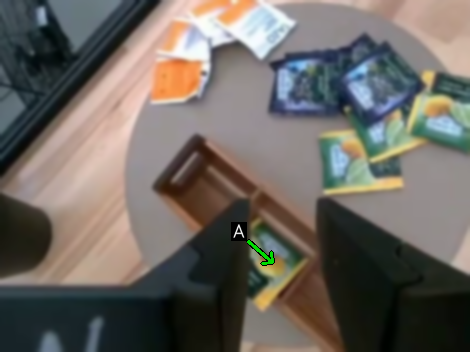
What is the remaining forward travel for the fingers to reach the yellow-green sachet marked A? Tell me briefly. 17.6 cm forward.
